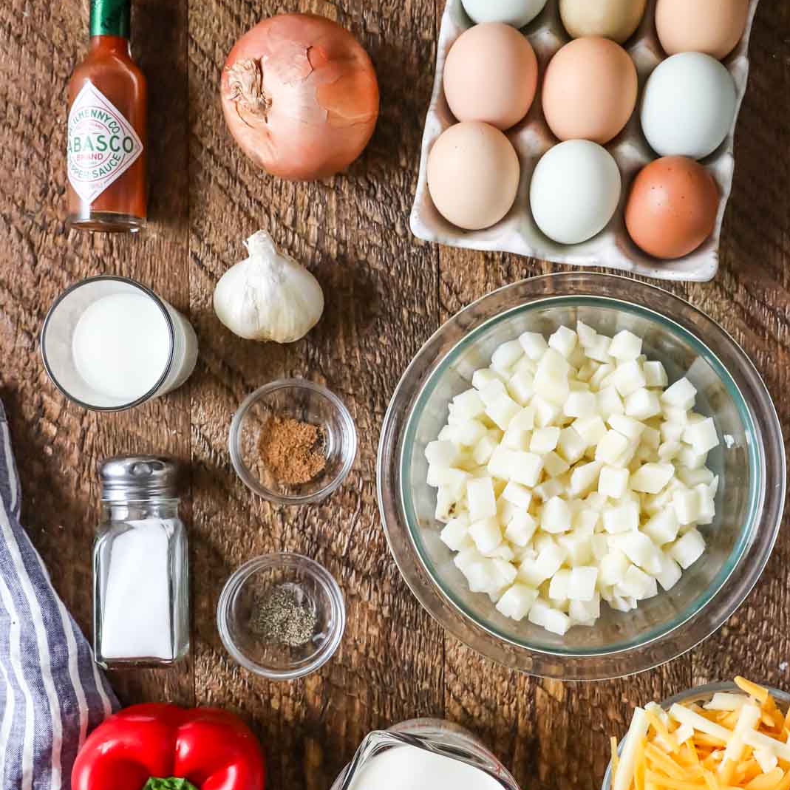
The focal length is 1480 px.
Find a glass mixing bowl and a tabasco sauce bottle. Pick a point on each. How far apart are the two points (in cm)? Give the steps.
Glass mixing bowl: at (733, 466), depth ~ 70.7 cm
Tabasco sauce bottle: at (108, 109), depth ~ 70.3 cm
Difference across the image ~ 34.3 cm
Depth difference = 70.7 - 70.3 = 0.4 cm
Distance = sqrt(difference across the image**2 + depth difference**2) = sqrt(34.3**2 + 0.4**2) = 34.3 cm
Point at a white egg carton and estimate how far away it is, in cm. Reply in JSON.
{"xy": [545, 46], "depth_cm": 69.8}
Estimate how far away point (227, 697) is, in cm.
73.1
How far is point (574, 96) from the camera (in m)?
0.672
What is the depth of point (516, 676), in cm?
72.3
